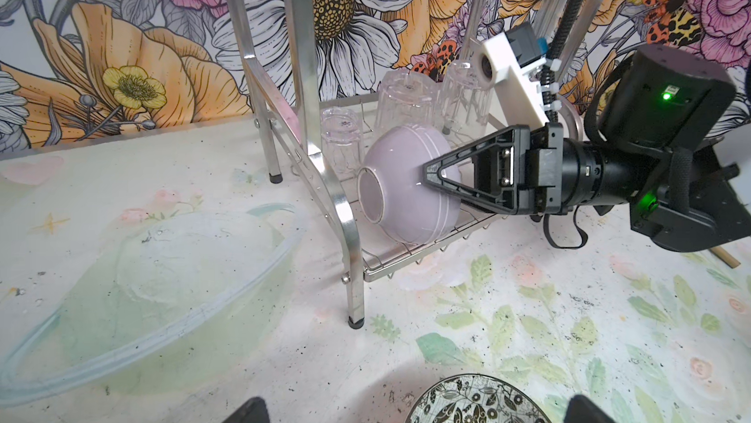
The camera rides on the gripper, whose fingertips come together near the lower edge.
The remaining forward travel before the fingers are even with the white bowl at (416, 213) is one hundred eighty-nine millimetres.
